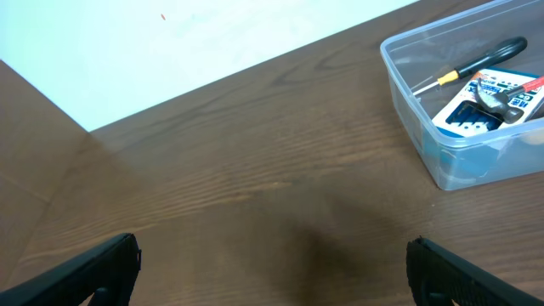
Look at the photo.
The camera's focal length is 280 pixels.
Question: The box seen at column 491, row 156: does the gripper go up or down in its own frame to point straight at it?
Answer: down

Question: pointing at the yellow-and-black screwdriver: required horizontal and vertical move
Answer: right: 0.293 meters, then up: 0.043 meters

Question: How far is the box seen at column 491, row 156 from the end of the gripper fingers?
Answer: around 0.251 meters

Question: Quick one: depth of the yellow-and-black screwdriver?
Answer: around 0.335 meters

